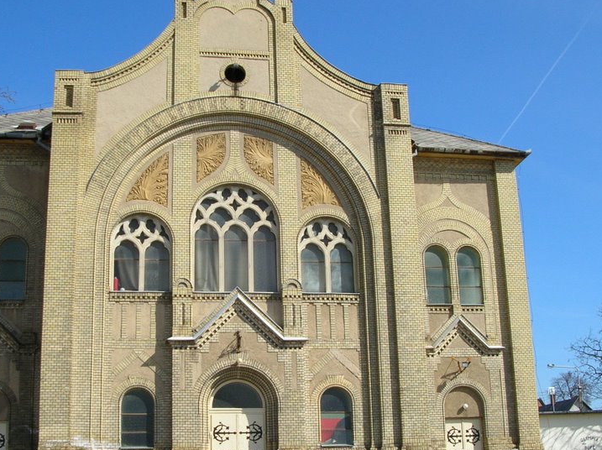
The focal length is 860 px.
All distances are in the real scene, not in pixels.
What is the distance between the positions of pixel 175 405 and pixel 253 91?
9.41 m

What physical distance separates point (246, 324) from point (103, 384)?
412 cm

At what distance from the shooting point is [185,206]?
24.3m

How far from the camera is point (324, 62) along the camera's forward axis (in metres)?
26.2

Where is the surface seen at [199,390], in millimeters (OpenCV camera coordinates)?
(-2700, 4408, 22733)

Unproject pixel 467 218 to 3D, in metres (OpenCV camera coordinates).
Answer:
(5.20, -0.19, 27.22)

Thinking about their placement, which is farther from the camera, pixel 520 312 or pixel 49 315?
pixel 520 312

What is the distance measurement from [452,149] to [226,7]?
8165 millimetres

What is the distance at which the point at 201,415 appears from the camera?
2270cm

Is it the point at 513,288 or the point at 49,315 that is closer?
the point at 49,315

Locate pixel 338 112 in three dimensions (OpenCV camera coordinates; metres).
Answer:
(1.12, -3.36, 25.89)

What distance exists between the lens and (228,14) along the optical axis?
2611 centimetres

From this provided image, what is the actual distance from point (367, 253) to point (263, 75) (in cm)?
611

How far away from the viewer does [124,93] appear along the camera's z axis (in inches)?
976

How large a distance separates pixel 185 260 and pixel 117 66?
6.04m

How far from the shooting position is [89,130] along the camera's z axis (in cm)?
2425

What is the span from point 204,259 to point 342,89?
6.67 meters

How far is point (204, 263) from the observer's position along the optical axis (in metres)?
24.2

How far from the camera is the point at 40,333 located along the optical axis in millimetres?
23492

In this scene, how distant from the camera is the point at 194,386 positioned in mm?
22716
